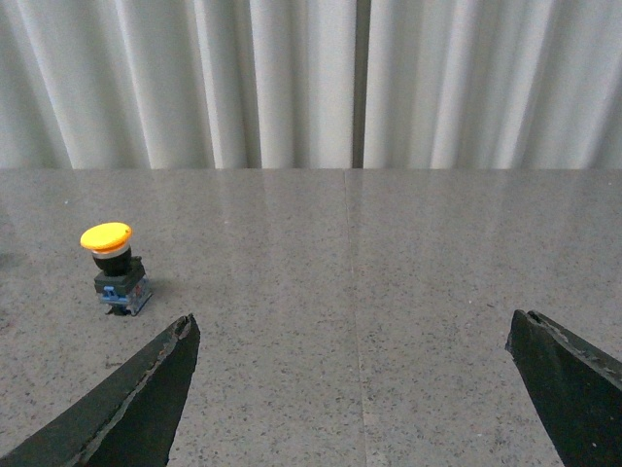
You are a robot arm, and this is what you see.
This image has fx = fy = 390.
The yellow button left of the gripper?
Yes
By how much should the gripper move forward to bring its tips level with the yellow button?
20.0 centimetres
